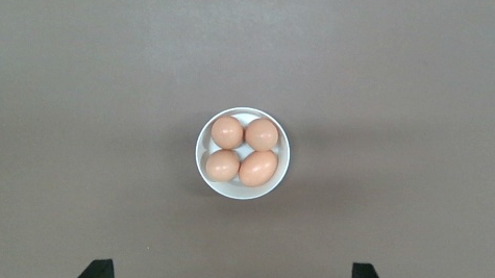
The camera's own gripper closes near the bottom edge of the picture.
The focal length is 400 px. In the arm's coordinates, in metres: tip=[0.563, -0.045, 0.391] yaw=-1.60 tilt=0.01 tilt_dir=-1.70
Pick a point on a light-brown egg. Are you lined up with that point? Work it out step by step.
Light-brown egg: at (262, 135)
Where the gripper would land: (248, 139)
Offset right in the picture ≈ 0.017 m
Offset up in the picture ≈ 0.005 m
Picture right, in the arm's axes = (cos(yaw), sin(yaw)) = (cos(-1.60), sin(-1.60)) = (-0.029, -1.000)
Picture up, in the arm's axes = (-sin(yaw), cos(yaw)) = (1.000, -0.029)
Move = offset right · picture right + offset up · picture up = 0.017 · (-0.029, -1.000) + 0.005 · (1.000, -0.029) = (0.005, -0.017) m
Goal = tip + move = (0.563, -0.045) + (0.005, -0.017) = (0.568, -0.062) m
Length of the move = √(0.005² + (-0.017)²) = 0.018 m
Lined up (within 0.02 m)? 0.018 < 0.02, so yes
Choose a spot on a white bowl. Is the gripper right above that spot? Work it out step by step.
White bowl: at (233, 190)
Where the gripper would land: (248, 139)
Offset right in the picture ≈ -0.021 m
Offset up in the picture ≈ -0.068 m
Picture right, in the arm's axes = (cos(yaw), sin(yaw)) = (cos(-1.60), sin(-1.60)) = (-0.029, -1.000)
Picture up, in the arm's axes = (-sin(yaw), cos(yaw)) = (1.000, -0.029)
Move = offset right · picture right + offset up · picture up = -0.021 · (-0.029, -1.000) + (-0.068) · (1.000, -0.029) = (-0.067, 0.023) m
Goal = tip + move = (0.563, -0.045) + (-0.067, 0.023) = (0.496, -0.022) m
Length of the move = √((-0.067)² + 0.023²) = 0.071 m
Lined up (within 0.02 m)? 0.071 ≥ 0.02, so no
